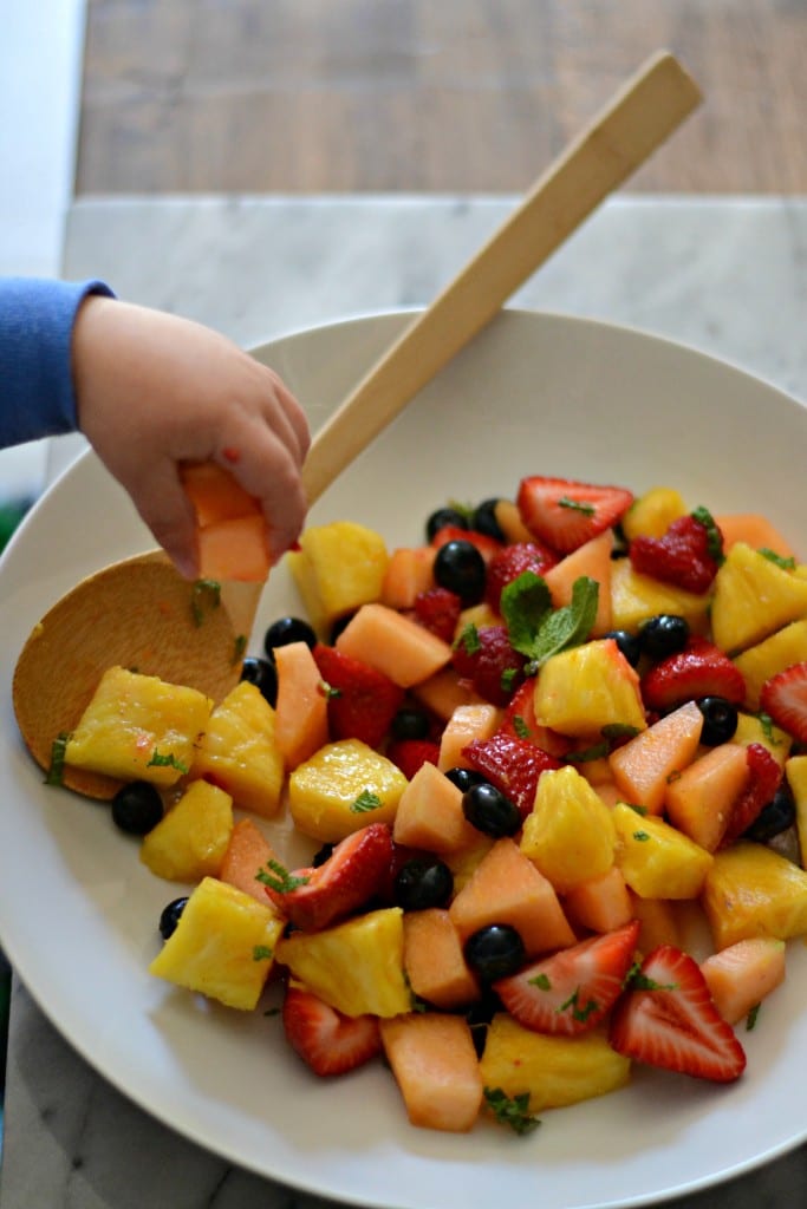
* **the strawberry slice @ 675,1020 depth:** 46.8 centimetres
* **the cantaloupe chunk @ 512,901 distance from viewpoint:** 47.9 centimetres
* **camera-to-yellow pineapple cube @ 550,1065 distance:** 46.5 centimetres
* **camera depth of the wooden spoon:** 53.4 centimetres
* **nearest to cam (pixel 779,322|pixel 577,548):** Pixel 577,548
